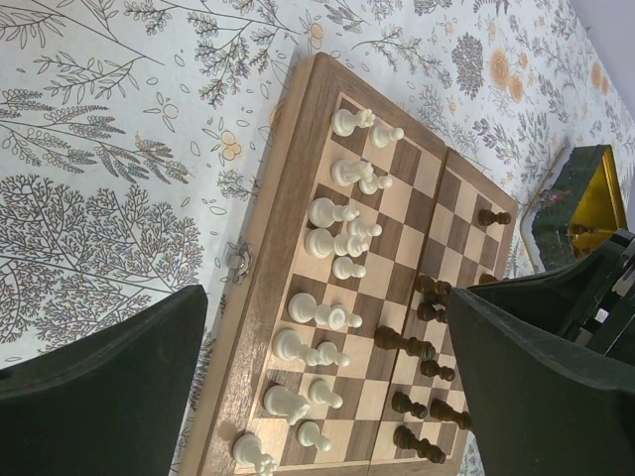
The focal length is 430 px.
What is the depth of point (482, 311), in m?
0.117
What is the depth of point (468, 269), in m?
0.403
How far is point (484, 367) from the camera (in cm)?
11.4
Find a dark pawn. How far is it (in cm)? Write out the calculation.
Pixel: (404, 406)
Endpoints: (392, 398), (425, 415)
Span in the image = sqrt((425 - 392)^2 + (415 - 398)^2) = 37 px
True span ≈ 2.9 cm
Distance from the camera = focal length * true span / span in the image = 430 * 2.9 / 37 = 33.7 cm
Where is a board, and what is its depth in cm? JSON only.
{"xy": [433, 190], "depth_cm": 35.6}
